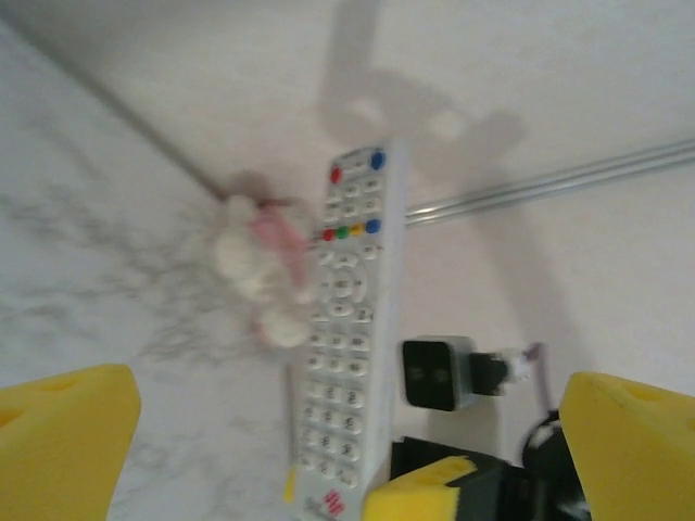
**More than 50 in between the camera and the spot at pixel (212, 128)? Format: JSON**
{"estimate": false}

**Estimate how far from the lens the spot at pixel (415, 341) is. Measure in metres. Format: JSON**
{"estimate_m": 0.258}

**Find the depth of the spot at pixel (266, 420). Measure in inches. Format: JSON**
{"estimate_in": 27.0}

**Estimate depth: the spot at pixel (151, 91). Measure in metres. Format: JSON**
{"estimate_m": 0.503}

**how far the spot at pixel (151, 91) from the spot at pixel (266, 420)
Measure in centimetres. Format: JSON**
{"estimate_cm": 50.8}

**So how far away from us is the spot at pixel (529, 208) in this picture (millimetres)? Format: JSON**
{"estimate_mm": 837}

